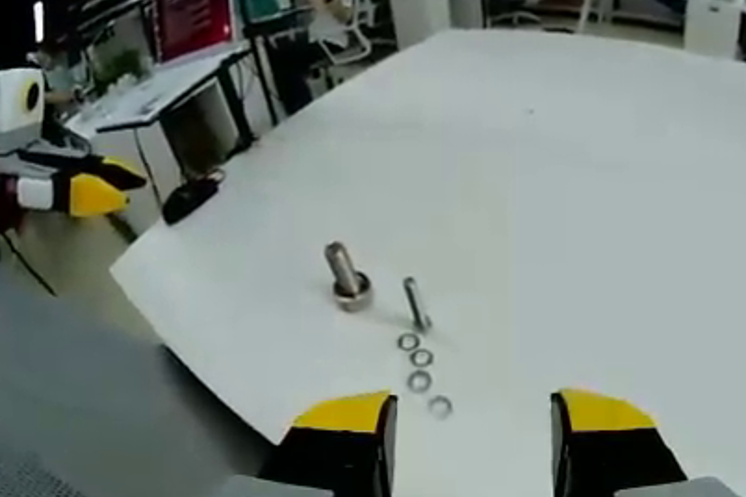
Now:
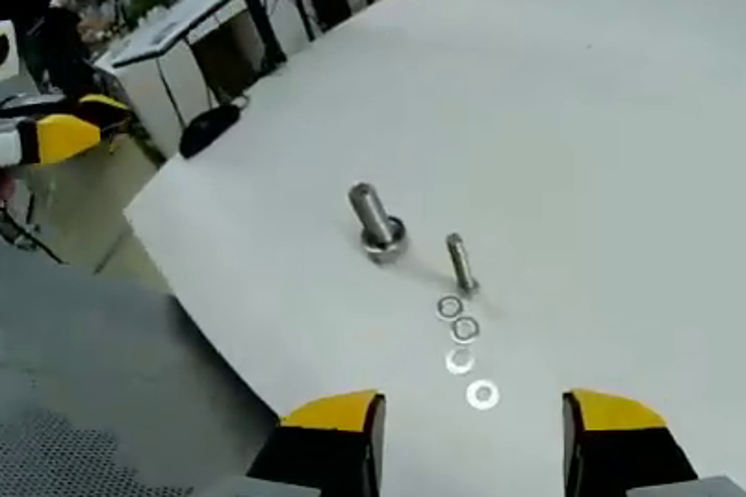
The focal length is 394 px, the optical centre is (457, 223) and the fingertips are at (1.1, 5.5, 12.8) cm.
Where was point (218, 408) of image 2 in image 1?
[208, 445]
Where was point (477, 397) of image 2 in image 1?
[437, 412]
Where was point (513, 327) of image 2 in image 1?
[467, 357]
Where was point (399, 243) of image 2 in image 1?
[365, 294]
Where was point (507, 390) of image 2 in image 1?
[463, 405]
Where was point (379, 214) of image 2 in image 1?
[349, 268]
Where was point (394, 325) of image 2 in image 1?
[360, 362]
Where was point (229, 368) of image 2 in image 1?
[220, 403]
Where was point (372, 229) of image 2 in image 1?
[342, 282]
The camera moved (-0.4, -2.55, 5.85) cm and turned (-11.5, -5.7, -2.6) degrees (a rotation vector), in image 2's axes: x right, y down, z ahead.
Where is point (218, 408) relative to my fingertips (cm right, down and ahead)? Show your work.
In image 1: (208, 445)
Lens distortion: too large to triangulate
Depth ≈ 24.6 cm
Right of the camera ≈ -19.1 cm
Down from the camera ≈ 14.9 cm
From the fingertips = (right, down, depth) − fingertips = (-19.1, 14.9, 24.6) − (1.1, 5.5, 12.8) = (-20.2, 9.4, 11.8) cm
Between the fingers? no
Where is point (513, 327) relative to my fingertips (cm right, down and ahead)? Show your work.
In image 1: (467, 357)
Lens distortion: small
With the camera's turn undone = (467, 357) rotated by (11.5, 5.7, 2.6) degrees = (501, 275)
Disparity in y = 275 − 327 = -52 px
Pixels from centre = 275 − 223 = 52 px
Depth = (focal length × move down − pixels from centre × move ahead) ÷ disparity = (394 × (-2.55) − 52 × 5.85) ÷ (-52) = (-1004.7 − 304.2) ÷ (-52) = -1308.9 ÷ (-52) = 25.2 cm
Right of the camera ≈ 3.6 cm
Down from the camera ≈ 6.9 cm
From the fingertips = (right, down, depth) − fingertips = (3.6, 6.9, 25.2) − (1.1, 5.5, 12.8) = (2.5, 1.4, 12.4) cm
Between the fingers? no
